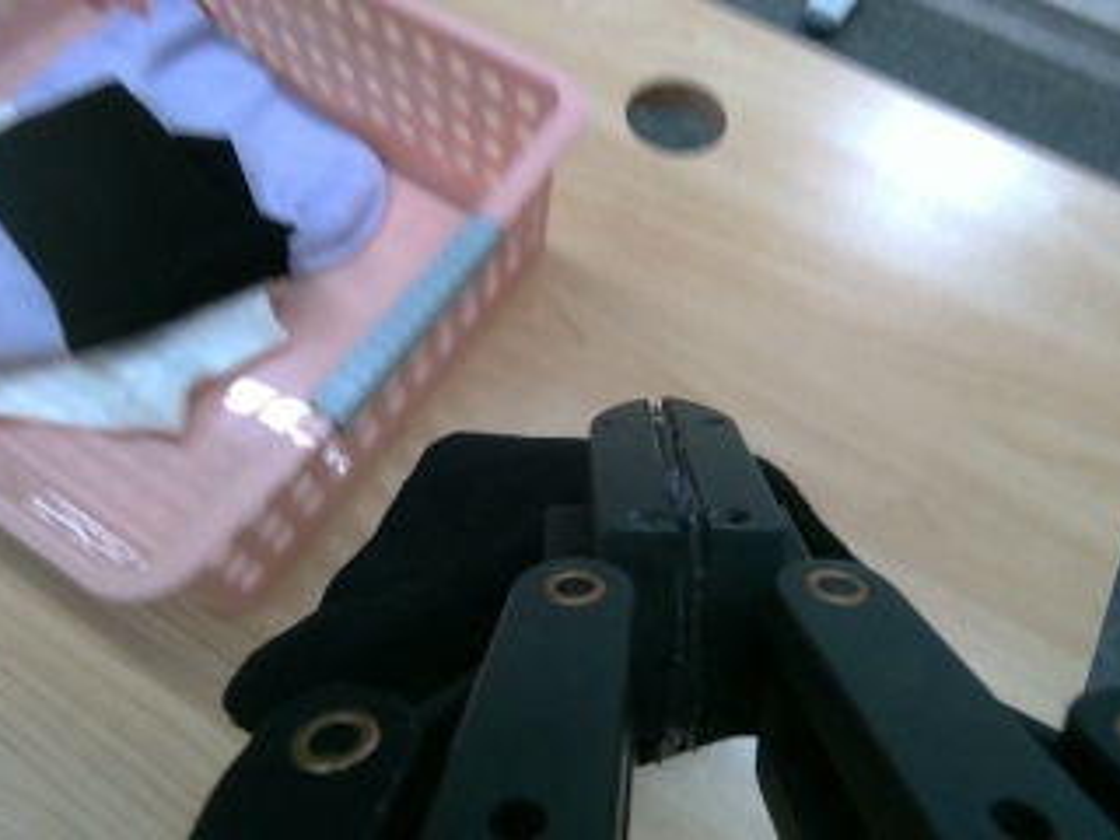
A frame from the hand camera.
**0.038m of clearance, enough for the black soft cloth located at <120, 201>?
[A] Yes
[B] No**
B

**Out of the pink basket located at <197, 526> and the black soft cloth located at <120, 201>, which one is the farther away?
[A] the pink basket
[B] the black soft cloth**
B

